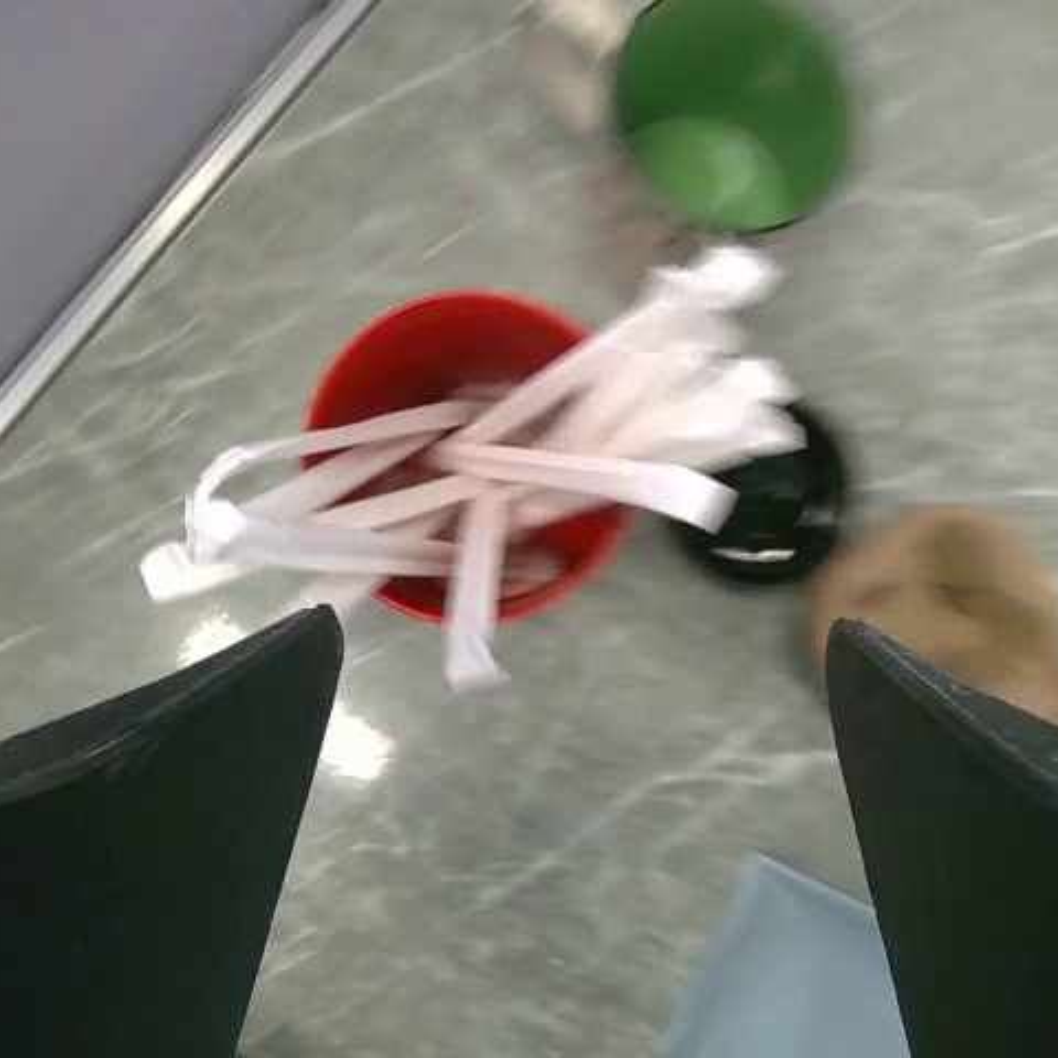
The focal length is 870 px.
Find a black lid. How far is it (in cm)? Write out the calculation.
Location: (774, 510)
Opposite edges: (715, 571), (841, 445)
Span in pixels = √((841 - 715)² + (571 - 445)²) = 178 px
Actual span ≈ 8.5 cm
Distance = focal length · actual span / span in pixels = 870 · 8.5 / 178 = 41.5 cm
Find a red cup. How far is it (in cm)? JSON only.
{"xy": [386, 386], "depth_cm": 30.6}
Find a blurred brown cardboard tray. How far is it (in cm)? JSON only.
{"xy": [970, 607], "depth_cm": 41.6}
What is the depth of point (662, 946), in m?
0.428
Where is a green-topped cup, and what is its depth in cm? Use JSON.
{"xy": [730, 106], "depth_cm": 37.5}
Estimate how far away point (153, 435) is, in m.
0.407
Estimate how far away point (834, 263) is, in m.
0.455
